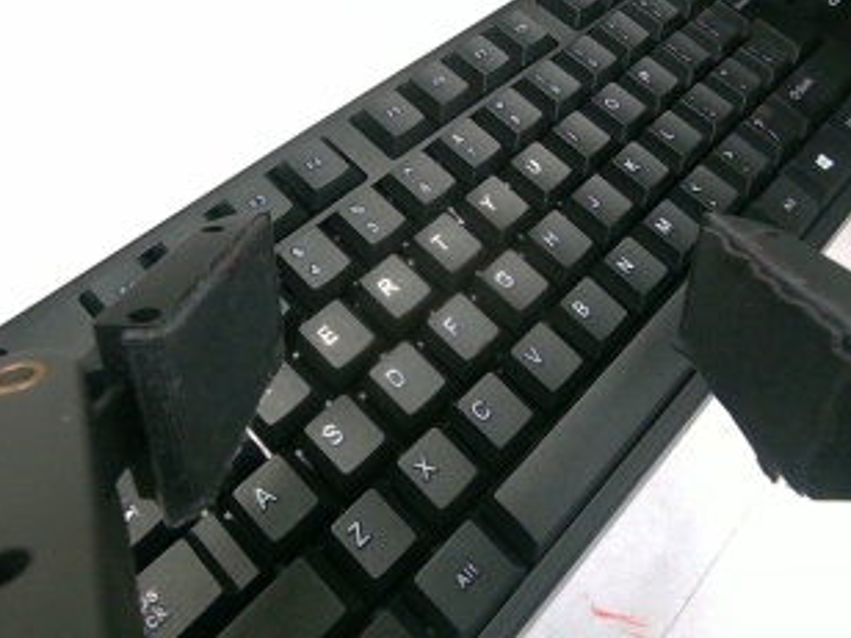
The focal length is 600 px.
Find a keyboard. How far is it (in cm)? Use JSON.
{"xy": [487, 203], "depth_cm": 16.1}
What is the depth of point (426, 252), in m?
0.152
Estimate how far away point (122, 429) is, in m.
0.074
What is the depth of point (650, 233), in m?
0.165
